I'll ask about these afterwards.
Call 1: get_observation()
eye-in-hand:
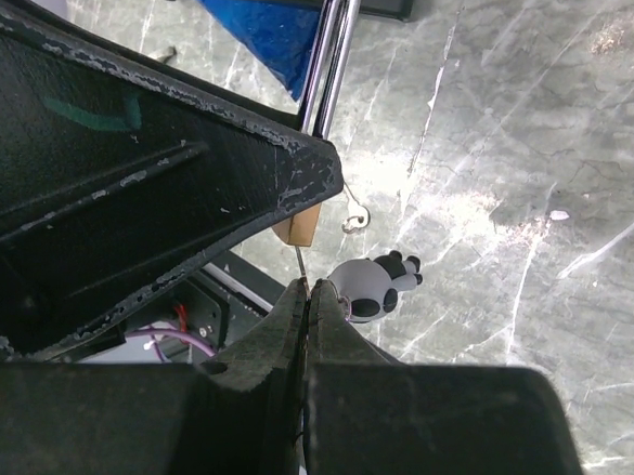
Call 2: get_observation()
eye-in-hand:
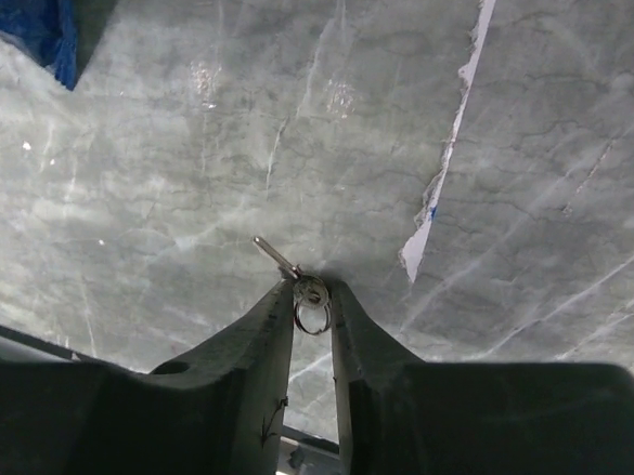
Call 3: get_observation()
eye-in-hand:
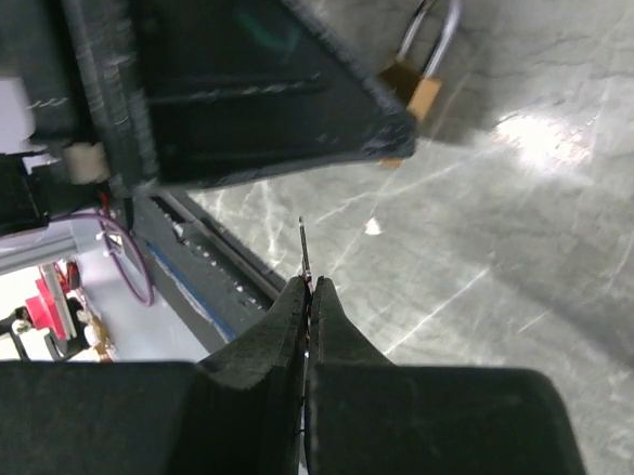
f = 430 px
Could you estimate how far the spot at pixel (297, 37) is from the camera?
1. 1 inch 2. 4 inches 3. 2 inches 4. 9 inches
2
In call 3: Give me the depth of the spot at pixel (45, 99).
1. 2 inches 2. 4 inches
2
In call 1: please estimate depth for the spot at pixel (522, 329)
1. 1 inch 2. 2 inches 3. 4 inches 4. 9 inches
4
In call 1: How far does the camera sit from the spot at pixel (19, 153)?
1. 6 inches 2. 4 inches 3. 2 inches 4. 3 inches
4
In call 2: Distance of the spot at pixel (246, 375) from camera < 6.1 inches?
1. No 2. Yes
2
